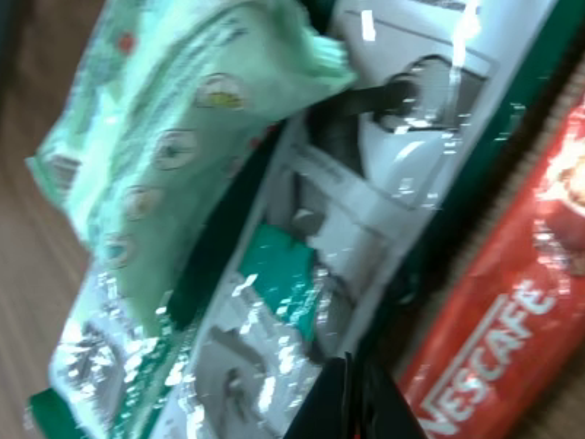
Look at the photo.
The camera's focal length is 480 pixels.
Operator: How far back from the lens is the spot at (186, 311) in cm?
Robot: About 17.2 cm.
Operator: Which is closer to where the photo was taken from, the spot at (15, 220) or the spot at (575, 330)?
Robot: The spot at (575, 330).
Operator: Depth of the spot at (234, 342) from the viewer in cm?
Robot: About 15.1 cm.
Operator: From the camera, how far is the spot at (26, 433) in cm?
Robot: About 27.3 cm.
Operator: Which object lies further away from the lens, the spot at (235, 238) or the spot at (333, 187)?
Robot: The spot at (235, 238).
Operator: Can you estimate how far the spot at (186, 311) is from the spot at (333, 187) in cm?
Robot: About 7.7 cm.
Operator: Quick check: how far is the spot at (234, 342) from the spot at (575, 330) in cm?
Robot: About 9.7 cm.
